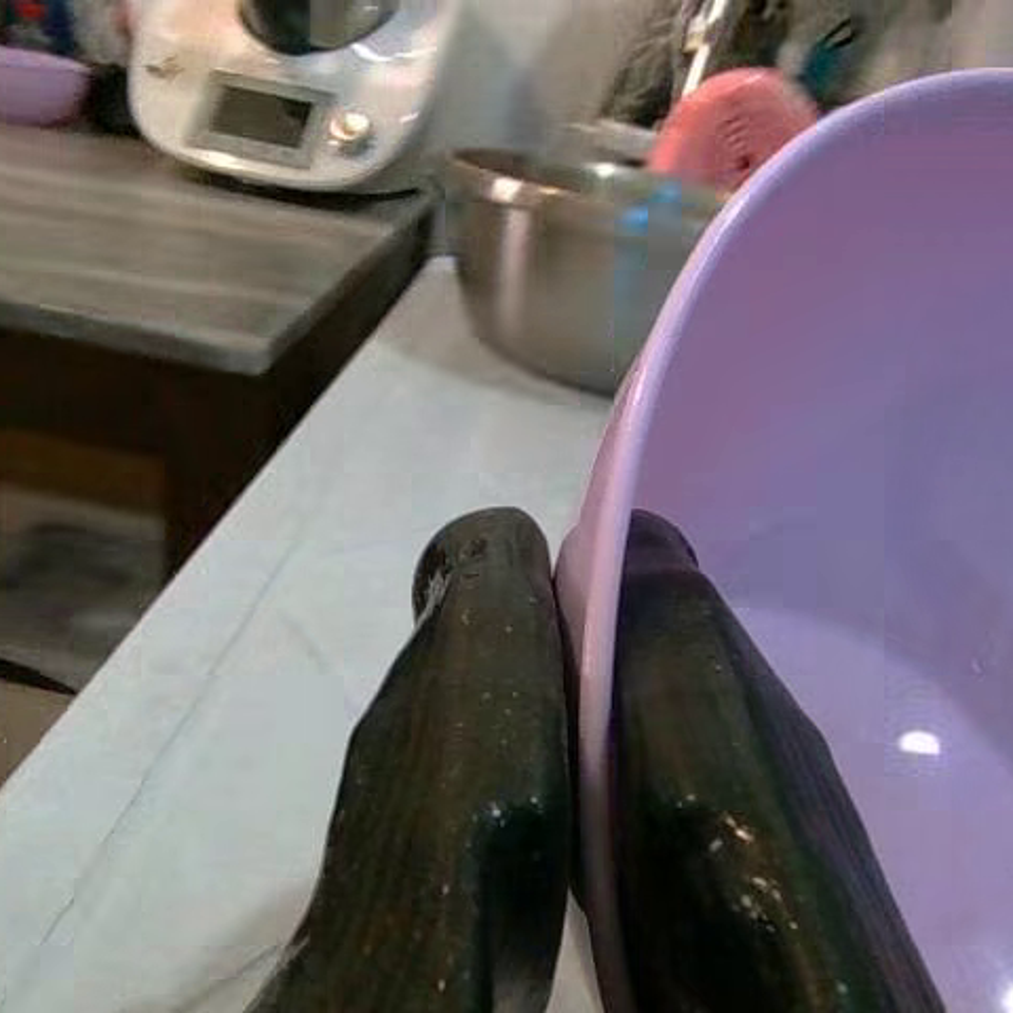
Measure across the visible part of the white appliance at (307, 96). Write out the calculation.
Actual size ≈ 28.7 cm
Opposite edges: (131, 96), (435, 96)
Size in the image = 435 − 131 = 304 px
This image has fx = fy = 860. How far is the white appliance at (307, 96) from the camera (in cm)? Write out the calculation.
Distance from the camera = focal length × actual size / size in the image = 860 × 28.7 / 304 = 81.2 cm
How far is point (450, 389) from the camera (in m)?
0.448
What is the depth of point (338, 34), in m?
0.813
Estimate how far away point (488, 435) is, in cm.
40.3
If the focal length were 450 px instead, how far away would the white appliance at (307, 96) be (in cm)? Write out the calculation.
Distance from the camera = focal length × actual size / size in the image = 450 × 28.7 / 304 = 42.5 cm
